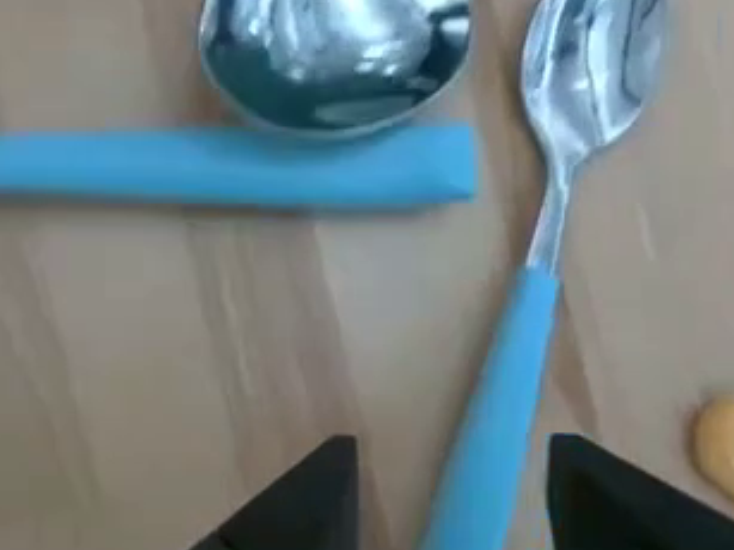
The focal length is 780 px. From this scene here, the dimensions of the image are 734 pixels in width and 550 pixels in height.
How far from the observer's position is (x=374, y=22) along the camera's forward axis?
0.131 meters

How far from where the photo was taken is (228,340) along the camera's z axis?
0.136m

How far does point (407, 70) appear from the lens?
0.134 meters

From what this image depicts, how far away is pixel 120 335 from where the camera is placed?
0.131 metres

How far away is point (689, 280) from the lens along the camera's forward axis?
0.539 feet

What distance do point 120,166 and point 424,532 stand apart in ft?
0.272

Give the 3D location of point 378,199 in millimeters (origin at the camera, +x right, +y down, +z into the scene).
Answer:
(2, -13, 140)

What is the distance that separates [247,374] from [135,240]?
30 millimetres

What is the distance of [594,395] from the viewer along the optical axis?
0.155 meters

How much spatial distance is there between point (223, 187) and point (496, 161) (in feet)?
0.180

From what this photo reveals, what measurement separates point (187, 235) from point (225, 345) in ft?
0.066

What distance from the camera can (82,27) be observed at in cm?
13.5

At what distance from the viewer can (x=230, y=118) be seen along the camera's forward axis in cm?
14.0

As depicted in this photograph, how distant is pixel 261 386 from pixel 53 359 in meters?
0.035

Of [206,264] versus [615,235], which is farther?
[615,235]

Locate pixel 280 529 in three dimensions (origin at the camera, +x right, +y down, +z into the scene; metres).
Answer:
(-0.008, 0.025, 0.074)

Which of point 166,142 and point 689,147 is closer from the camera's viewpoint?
point 166,142

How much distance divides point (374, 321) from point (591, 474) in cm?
6.2

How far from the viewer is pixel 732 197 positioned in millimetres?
170

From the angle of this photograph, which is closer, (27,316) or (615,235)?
(27,316)

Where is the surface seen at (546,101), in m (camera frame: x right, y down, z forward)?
(0.034, -0.033, 0.151)
